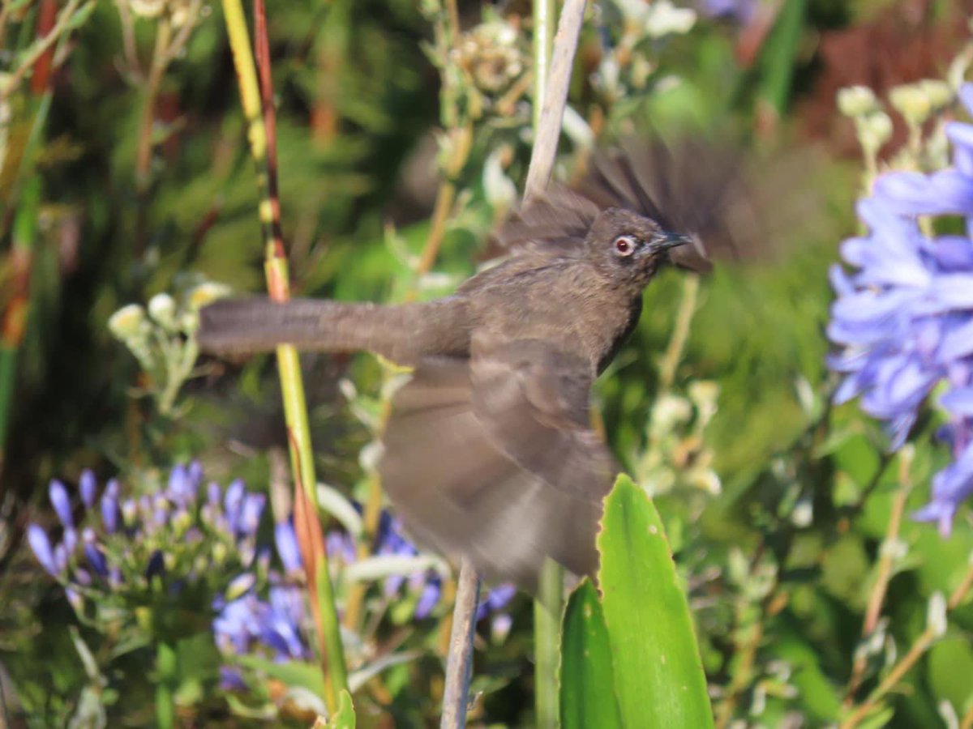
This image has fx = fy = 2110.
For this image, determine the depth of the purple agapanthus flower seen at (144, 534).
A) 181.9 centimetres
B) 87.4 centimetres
B
